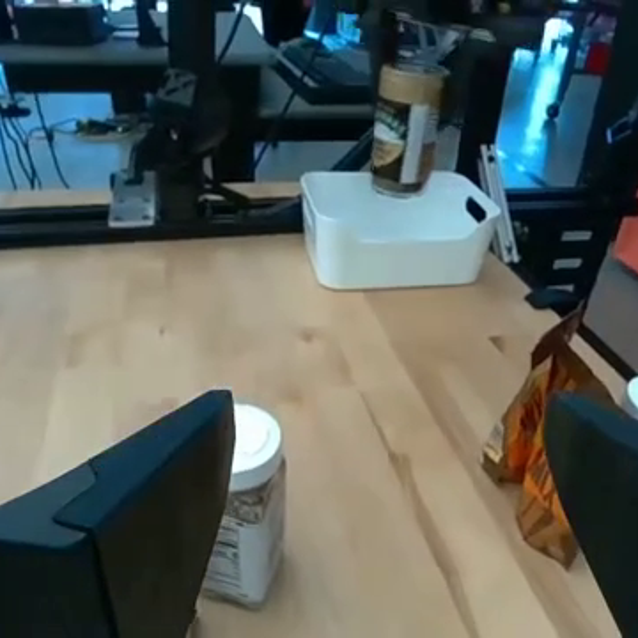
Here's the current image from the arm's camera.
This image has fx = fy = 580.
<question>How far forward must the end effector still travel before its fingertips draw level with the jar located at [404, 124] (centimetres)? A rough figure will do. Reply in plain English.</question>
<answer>For the fingertips to be even with the jar located at [404, 124], the arm must advance 43 centimetres.</answer>
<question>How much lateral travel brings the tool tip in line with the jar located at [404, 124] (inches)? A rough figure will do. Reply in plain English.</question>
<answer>The arm's lateral step to align the jaws with the jar located at [404, 124] is 2 inches right.</answer>
